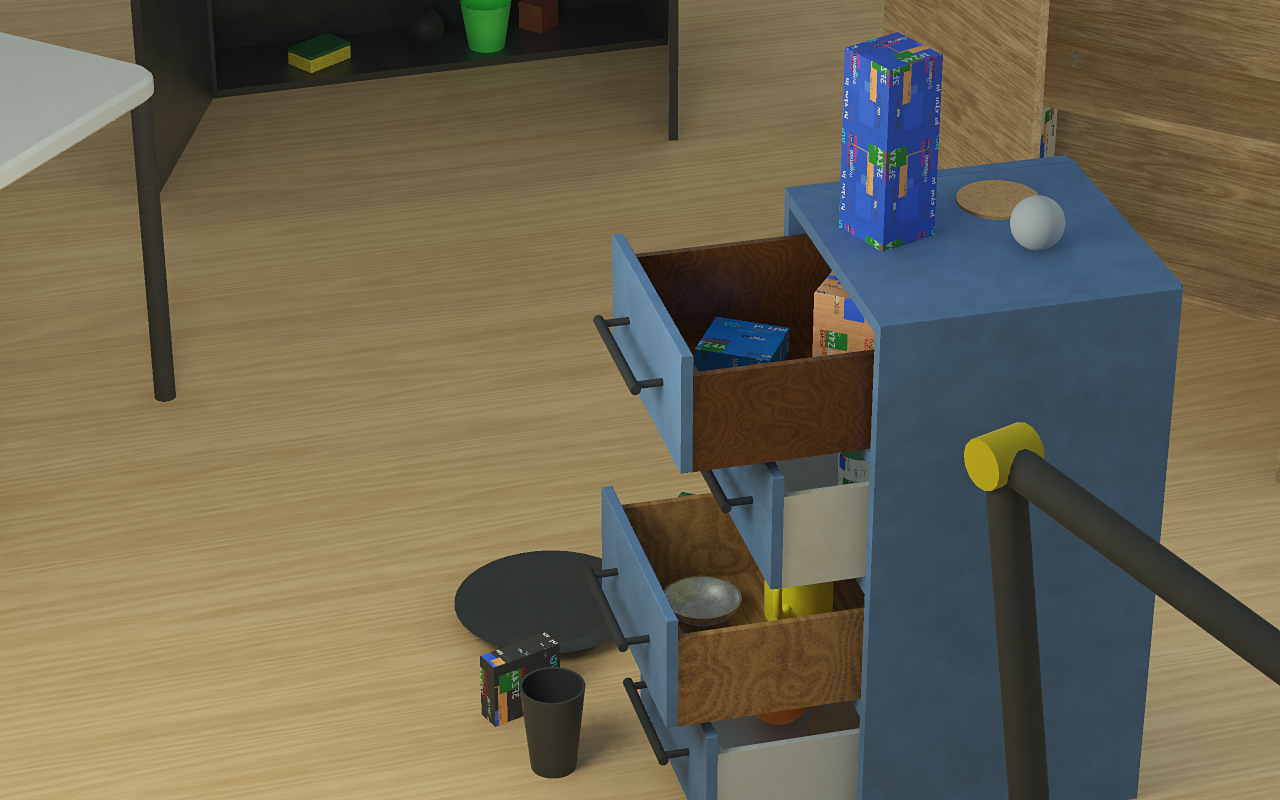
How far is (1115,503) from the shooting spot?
11.018ft

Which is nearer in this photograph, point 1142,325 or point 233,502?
point 1142,325

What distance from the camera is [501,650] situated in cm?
366.4

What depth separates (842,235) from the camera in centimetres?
335.6

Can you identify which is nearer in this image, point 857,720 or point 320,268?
point 857,720

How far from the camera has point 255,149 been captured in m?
4.99

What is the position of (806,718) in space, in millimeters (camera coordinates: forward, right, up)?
(3655, 185, -353)

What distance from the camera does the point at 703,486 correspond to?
13.540ft

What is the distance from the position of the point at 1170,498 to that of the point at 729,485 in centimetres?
87.1

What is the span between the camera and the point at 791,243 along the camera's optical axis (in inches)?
135.73

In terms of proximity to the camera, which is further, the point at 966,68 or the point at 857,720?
the point at 966,68

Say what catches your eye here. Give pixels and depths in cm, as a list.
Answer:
- box [740, 344]: 340.5 cm

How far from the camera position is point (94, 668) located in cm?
377.5

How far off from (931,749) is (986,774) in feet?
0.25

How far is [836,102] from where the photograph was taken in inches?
202.34

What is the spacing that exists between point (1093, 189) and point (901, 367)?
374 millimetres

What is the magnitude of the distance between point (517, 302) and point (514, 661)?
1004mm

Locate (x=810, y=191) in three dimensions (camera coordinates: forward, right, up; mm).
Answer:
(3444, 178, 218)
